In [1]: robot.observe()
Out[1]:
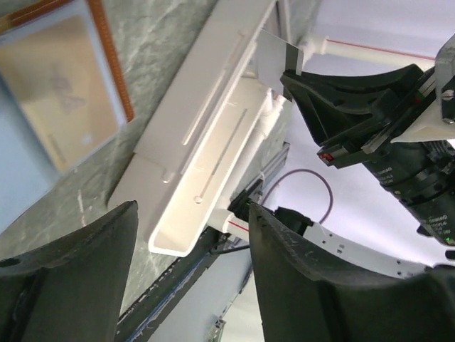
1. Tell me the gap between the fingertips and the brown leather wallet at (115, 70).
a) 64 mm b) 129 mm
b
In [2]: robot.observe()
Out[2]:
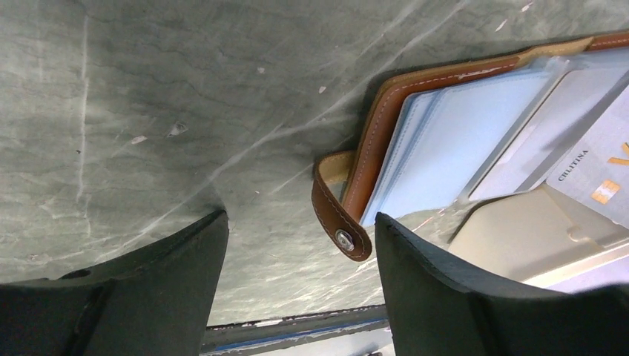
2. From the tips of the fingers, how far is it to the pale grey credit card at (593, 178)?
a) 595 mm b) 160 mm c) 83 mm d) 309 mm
b
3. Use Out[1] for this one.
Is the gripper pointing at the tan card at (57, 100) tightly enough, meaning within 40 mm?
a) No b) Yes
a
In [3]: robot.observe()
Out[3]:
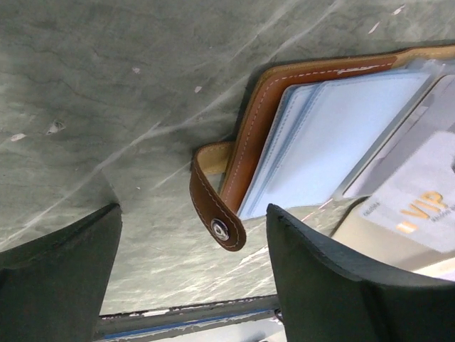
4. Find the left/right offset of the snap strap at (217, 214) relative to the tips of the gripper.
11 mm right.
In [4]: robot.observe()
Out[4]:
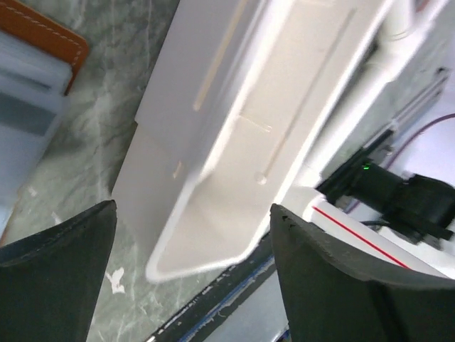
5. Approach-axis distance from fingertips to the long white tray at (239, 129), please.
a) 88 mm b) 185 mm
a
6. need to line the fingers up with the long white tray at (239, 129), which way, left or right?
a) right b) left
a
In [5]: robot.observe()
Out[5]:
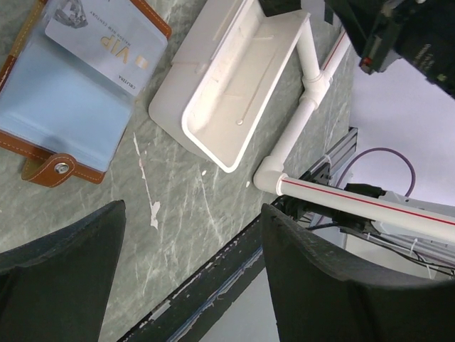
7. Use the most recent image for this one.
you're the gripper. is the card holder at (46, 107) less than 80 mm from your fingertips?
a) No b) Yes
a
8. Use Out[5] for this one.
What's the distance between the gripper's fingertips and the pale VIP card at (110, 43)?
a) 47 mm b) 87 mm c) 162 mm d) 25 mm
c
